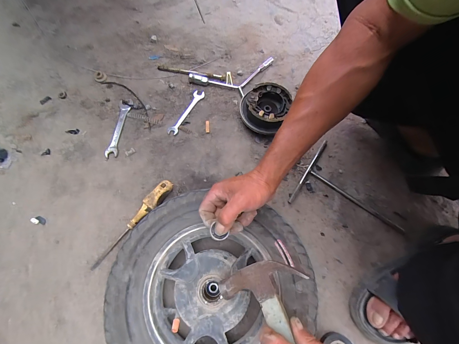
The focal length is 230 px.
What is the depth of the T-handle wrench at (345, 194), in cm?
49.3
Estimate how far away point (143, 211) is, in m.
0.45
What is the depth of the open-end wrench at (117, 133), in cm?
54.8
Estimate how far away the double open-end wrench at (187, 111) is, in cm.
56.7
